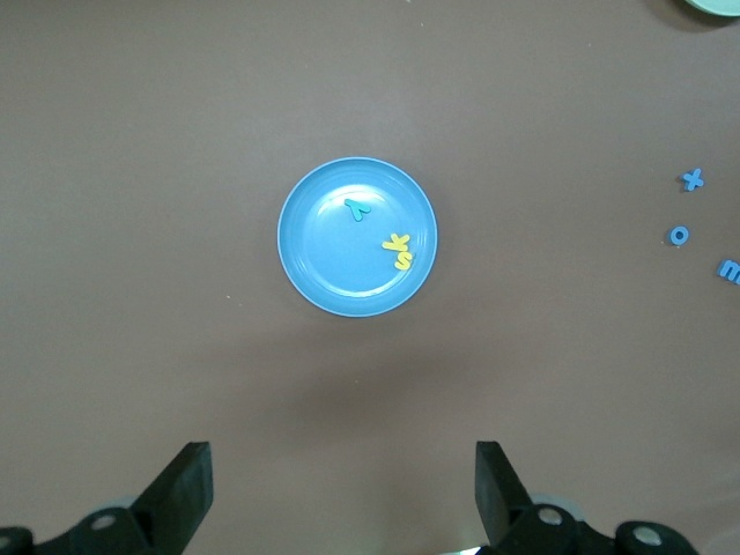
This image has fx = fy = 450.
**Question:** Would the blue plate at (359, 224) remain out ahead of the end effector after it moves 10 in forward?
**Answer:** Yes

